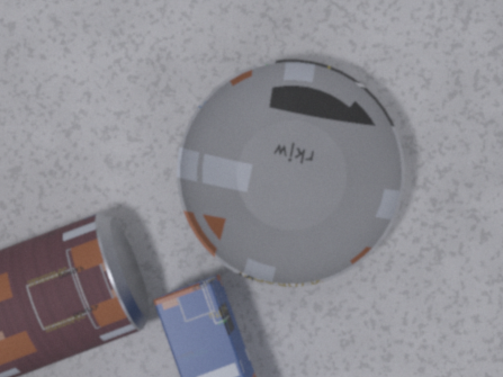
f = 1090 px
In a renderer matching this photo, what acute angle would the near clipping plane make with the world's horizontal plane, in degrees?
roughly 3°
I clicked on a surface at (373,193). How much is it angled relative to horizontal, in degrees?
roughly 44°
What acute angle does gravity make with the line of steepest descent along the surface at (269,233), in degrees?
roughly 55°
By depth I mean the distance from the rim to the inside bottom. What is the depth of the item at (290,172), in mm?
roughly 27 mm
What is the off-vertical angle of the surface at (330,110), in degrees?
roughly 51°
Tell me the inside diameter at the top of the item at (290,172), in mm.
roughly 94 mm
